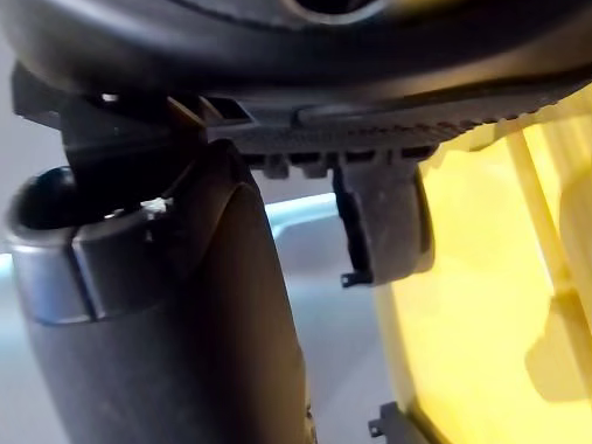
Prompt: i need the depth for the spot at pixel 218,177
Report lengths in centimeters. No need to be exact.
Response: about 7 cm

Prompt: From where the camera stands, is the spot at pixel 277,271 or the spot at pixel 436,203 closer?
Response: the spot at pixel 277,271

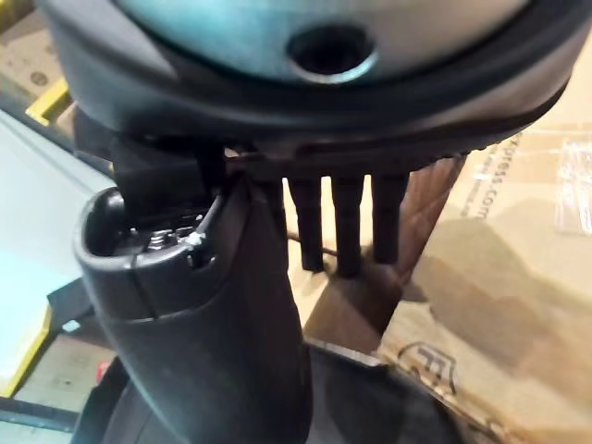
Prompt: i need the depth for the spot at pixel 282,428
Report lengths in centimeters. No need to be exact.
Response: about 7 cm

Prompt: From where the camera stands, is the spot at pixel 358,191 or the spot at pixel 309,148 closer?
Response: the spot at pixel 309,148

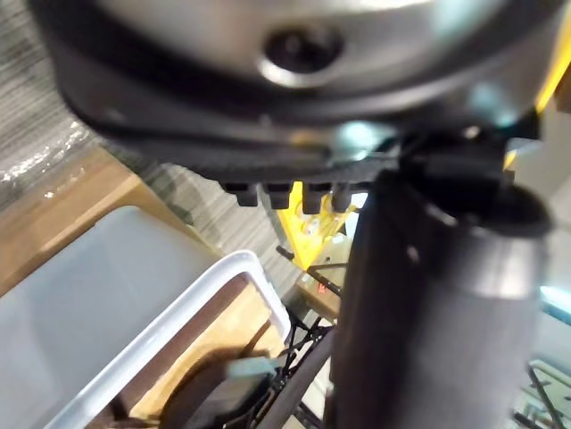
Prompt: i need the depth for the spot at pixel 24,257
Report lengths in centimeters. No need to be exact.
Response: about 46 cm

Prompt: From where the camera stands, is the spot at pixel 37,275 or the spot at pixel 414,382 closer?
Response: the spot at pixel 414,382

